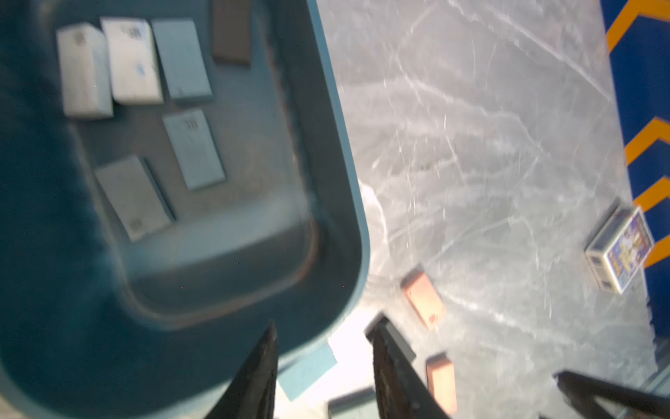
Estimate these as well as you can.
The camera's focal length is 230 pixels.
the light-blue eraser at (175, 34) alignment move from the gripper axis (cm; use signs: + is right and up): [-9.7, 11.2]
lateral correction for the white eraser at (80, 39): left
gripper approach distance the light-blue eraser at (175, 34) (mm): 118
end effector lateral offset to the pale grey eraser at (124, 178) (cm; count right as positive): -12.5
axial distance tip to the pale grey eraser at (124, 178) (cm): 7.3
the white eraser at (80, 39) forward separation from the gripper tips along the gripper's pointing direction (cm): 9.6
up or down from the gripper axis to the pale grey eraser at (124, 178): up
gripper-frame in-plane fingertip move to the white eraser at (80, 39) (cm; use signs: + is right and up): [-14.0, 10.7]
